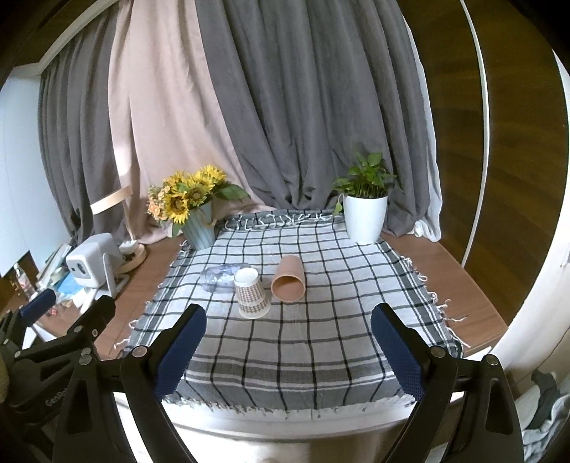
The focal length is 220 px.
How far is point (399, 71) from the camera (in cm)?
42.7
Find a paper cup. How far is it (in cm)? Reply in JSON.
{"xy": [254, 304], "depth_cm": 43.9}
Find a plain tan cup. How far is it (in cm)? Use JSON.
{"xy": [288, 285], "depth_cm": 50.9}
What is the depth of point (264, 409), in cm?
34.0
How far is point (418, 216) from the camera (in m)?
0.643
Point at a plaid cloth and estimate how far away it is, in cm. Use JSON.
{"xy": [313, 354], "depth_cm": 36.0}
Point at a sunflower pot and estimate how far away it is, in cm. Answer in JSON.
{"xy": [198, 227], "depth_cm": 68.9}
